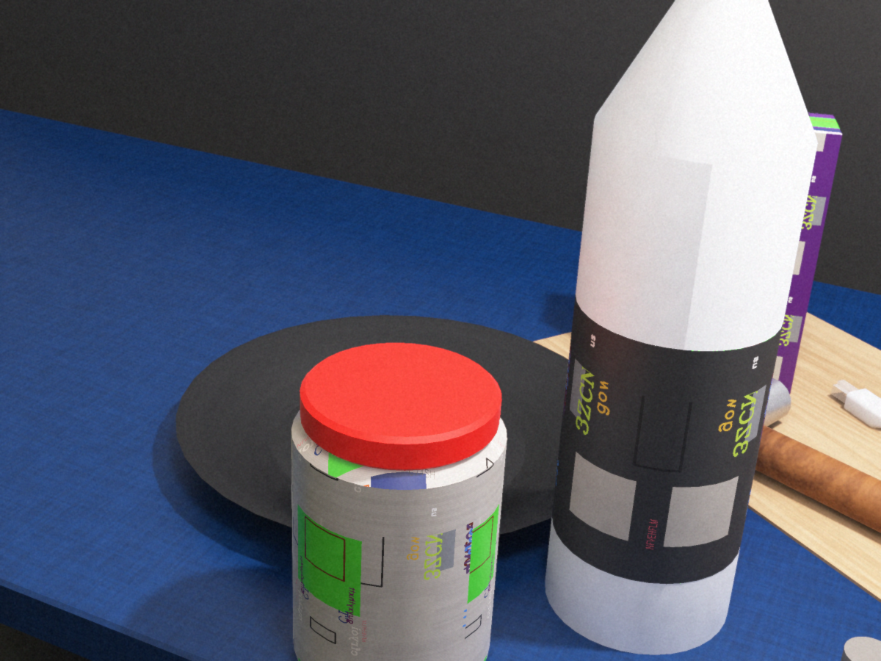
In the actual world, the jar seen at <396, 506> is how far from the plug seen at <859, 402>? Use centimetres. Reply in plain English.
The jar seen at <396, 506> and the plug seen at <859, 402> sit about 39.5cm from each other.
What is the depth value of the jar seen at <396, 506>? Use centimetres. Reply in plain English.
Along the camera's viewing axis, the jar seen at <396, 506> is 46.5cm out.
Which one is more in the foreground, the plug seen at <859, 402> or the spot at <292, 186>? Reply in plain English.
Measured from the camera, the closer of the plug seen at <859, 402> and the spot at <292, 186> is the plug seen at <859, 402>.
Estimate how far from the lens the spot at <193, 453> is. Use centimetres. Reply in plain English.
From the lens, the spot at <193, 453> is about 64.4cm away.
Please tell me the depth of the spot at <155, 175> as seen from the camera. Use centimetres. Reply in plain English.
The spot at <155, 175> has a depth from the camera of 109.2cm.
